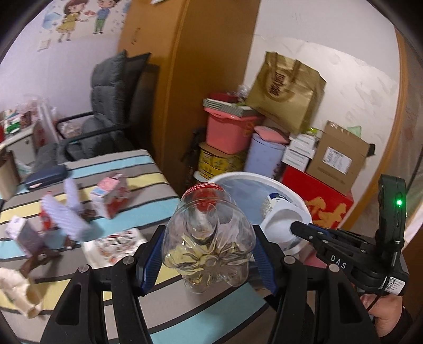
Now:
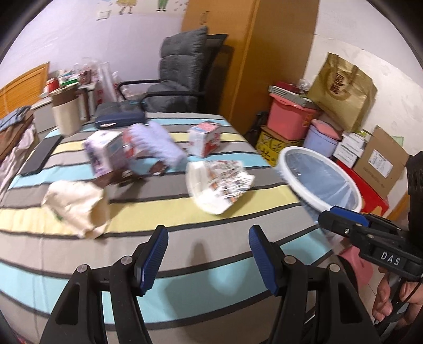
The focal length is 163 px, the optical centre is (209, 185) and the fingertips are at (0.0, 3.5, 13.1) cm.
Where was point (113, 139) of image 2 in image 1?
[22, 229]
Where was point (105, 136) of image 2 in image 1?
[17, 224]
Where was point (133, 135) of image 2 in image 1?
[43, 209]
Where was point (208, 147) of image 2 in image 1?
[114, 206]
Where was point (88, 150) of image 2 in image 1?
[11, 237]
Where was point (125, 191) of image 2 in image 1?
[48, 268]
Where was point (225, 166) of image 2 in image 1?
[116, 241]
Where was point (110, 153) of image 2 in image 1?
[23, 242]
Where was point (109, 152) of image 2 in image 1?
[22, 242]
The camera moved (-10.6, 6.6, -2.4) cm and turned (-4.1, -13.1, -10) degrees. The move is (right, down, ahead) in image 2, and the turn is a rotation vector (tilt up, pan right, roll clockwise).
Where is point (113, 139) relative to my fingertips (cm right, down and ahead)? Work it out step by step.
Same point in image 1: (22, 229)
Lens distortion: too large to triangulate
Depth by eye ≈ 17.5 cm
Right of the camera ≈ -12.2 cm
Down from the camera ≈ -5.8 cm
From the fingertips = (right, down, depth) − fingertips = (-12.2, -5.8, 17.5) − (0.0, 3.5, 13.1) = (-12.2, -9.3, 4.4) cm
Would closing now pinch that exact spot? no
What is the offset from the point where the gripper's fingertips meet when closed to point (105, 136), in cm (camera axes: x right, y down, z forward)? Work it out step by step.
Same point in image 1: (17, 224)
Lens distortion: too large to triangulate
Depth by eye ≈ 17.6 cm
Right of the camera ≈ -13.9 cm
Down from the camera ≈ -6.4 cm
From the fingertips = (right, down, depth) − fingertips = (-13.9, -6.4, 17.6) − (0.0, 3.5, 13.1) = (-13.9, -9.9, 4.5) cm
Would closing now pinch that exact spot? no
